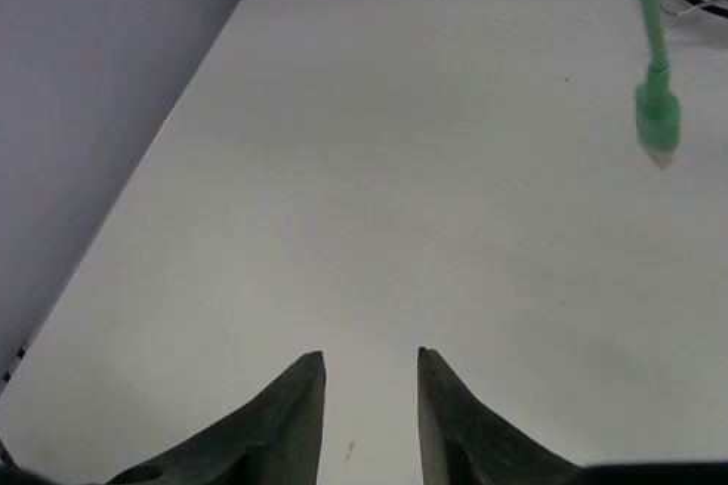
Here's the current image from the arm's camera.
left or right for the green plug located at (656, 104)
Right

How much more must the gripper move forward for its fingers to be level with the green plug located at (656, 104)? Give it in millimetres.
Approximately 203 mm

